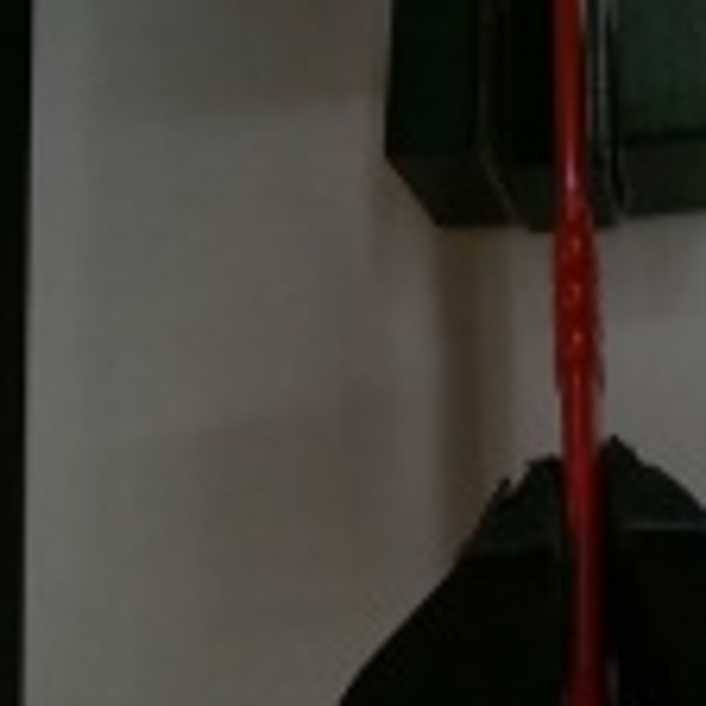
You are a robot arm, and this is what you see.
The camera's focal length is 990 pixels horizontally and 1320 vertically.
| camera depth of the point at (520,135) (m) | 0.209 |
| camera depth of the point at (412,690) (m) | 0.089 |
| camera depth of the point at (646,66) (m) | 0.199 |
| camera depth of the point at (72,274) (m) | 0.276 |
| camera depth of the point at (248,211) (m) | 0.264 |
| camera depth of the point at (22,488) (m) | 0.268 |
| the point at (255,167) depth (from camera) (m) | 0.266 |
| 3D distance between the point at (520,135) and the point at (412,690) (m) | 0.136 |
